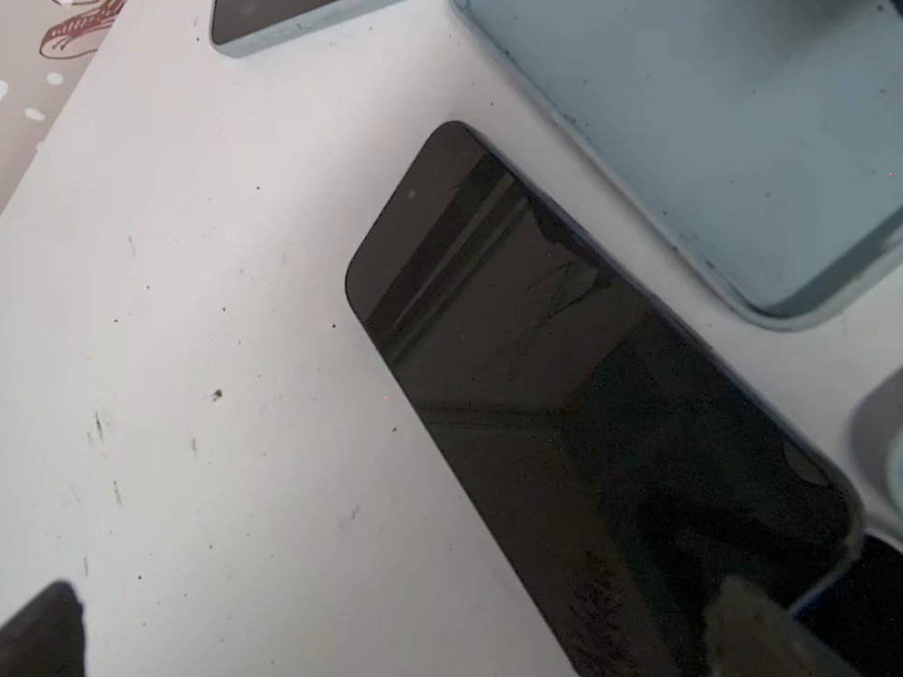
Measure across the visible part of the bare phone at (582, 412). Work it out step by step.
Real size ≈ 7.0 cm
Endpoints: (483, 521), (667, 321)
Size in pixels = √((667 − 483)² + (521 − 321)²) = 272 px
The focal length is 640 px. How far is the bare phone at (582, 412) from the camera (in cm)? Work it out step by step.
Depth = focal length × real size ÷ size in pixels = 640 × 7.0 ÷ 272 = 16.5 cm
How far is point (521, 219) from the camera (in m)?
0.184
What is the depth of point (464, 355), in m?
0.188
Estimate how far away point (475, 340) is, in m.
0.186
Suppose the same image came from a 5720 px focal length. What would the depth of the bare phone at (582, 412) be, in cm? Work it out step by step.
Depth = focal length × real size ÷ size in pixels = 5720 × 7.0 ÷ 272 = 147.2 cm
